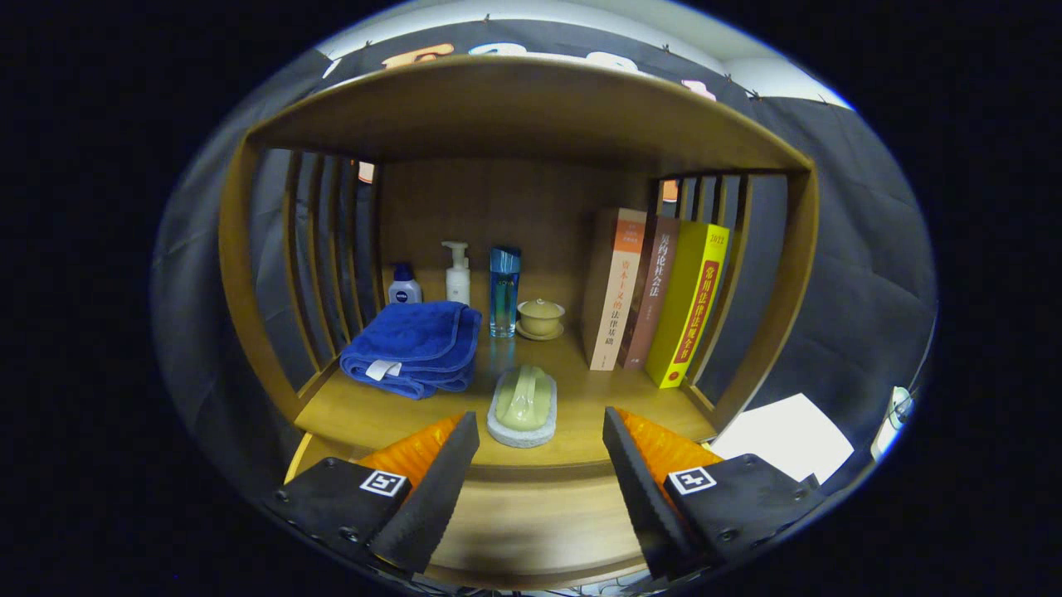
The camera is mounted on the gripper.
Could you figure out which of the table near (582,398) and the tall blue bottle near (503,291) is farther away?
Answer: The tall blue bottle is further away.
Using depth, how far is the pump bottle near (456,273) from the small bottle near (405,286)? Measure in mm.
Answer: Roughly 105 mm.
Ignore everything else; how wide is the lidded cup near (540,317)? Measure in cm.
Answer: Roughly 7.8 cm.
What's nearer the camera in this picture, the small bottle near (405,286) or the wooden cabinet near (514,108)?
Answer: Looks like the wooden cabinet.
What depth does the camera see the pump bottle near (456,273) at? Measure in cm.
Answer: The pump bottle near (456,273) sits about 47.1 cm away.
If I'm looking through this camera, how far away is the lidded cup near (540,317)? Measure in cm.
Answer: Its depth is about 46.6 cm.
